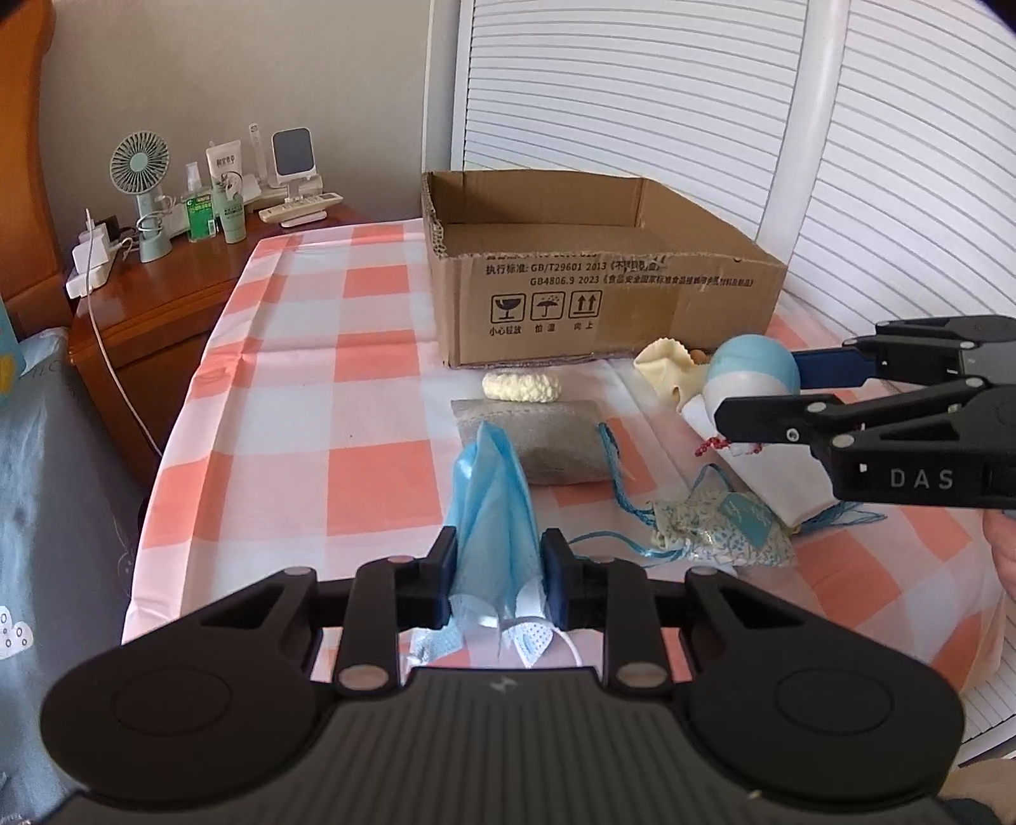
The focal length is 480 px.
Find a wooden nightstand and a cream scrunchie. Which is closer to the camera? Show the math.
Wooden nightstand: pixel (159, 299), depth ~ 46.8 cm
Cream scrunchie: pixel (521, 386), depth ~ 24.8 cm
Compare the depths: 24.8 < 46.8
Closer to the camera: cream scrunchie
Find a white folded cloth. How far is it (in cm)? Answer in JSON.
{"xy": [782, 470], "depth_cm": 22.1}
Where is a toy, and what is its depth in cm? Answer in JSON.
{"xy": [753, 375], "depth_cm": 17.5}
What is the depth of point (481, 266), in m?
0.250
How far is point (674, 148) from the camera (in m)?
0.570
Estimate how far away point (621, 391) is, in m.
0.295
